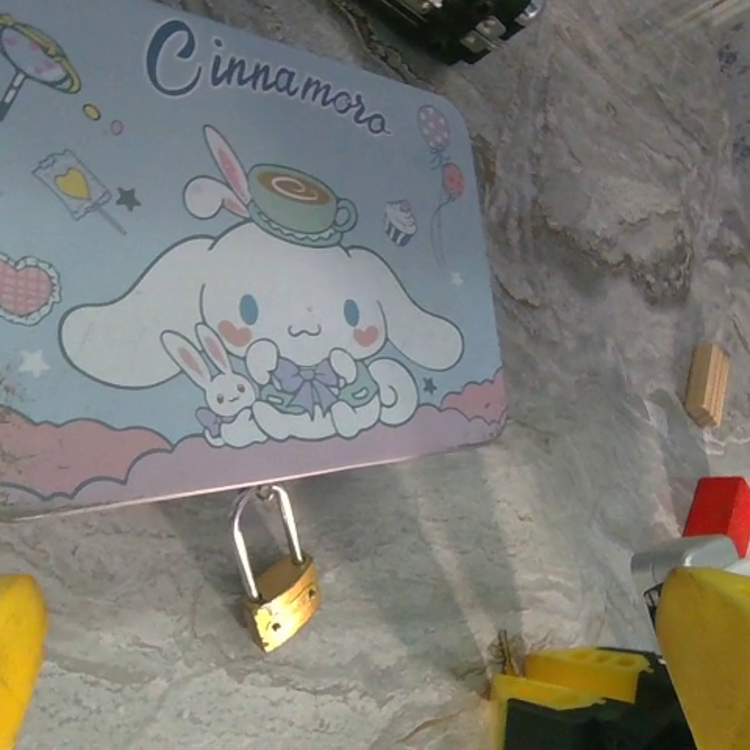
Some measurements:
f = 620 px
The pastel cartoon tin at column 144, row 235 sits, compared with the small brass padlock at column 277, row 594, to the left in the photo.
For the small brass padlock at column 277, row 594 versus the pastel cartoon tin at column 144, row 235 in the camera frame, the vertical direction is down.
